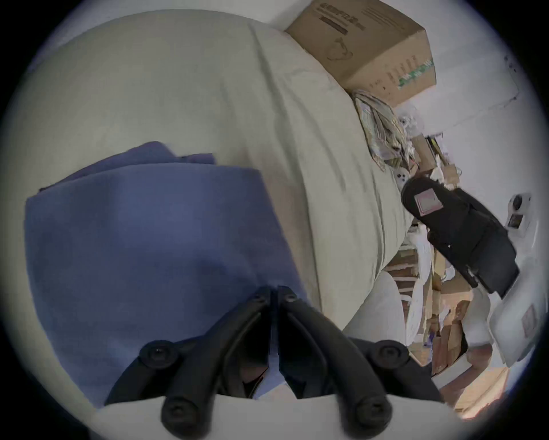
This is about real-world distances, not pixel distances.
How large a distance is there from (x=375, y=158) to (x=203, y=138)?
1.408 feet

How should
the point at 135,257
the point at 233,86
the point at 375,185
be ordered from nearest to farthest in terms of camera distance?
the point at 135,257
the point at 233,86
the point at 375,185

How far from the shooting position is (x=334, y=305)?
0.566 ft

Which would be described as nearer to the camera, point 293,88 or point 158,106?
point 158,106

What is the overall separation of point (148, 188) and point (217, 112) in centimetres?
11.5

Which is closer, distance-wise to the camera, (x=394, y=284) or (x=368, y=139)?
(x=394, y=284)

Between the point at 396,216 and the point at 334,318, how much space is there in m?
0.343

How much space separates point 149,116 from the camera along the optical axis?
0.109 meters

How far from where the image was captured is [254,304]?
0.083 meters

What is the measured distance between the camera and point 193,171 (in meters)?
0.120

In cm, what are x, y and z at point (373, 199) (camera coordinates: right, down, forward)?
(19.8, -4.2, 28.8)

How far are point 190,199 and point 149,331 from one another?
105mm

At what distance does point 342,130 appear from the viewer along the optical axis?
30.3 cm

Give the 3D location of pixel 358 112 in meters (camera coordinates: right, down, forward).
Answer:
(0.283, -0.363, 0.421)

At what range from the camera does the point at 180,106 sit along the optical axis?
5.04 inches

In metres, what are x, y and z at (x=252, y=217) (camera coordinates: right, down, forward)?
(-0.020, -0.003, 0.140)

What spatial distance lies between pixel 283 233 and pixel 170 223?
0.322 feet

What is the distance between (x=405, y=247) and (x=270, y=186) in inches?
31.46

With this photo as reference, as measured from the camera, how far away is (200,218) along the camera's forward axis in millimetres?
116

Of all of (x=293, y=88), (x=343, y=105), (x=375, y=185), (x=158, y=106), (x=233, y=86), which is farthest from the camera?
(x=343, y=105)

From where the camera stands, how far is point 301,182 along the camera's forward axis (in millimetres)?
187

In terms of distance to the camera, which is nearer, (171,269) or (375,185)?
(171,269)

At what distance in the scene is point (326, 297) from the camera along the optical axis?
0.168 metres
